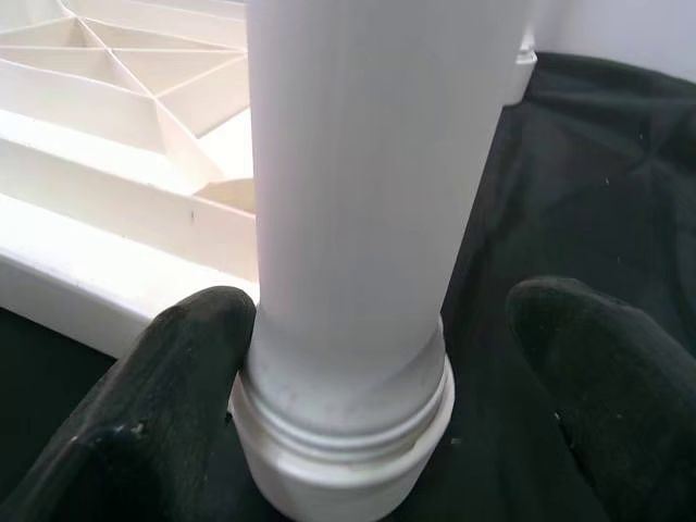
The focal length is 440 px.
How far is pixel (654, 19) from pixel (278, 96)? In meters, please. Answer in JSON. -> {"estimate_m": 0.401}
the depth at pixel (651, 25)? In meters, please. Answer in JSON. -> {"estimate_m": 0.338}
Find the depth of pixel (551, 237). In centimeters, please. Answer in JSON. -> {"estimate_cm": 20.6}
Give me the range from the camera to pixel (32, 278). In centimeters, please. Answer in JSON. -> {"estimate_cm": 12.2}
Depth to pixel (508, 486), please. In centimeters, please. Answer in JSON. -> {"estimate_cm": 10.8}
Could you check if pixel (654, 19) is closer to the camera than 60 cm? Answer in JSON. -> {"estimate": true}
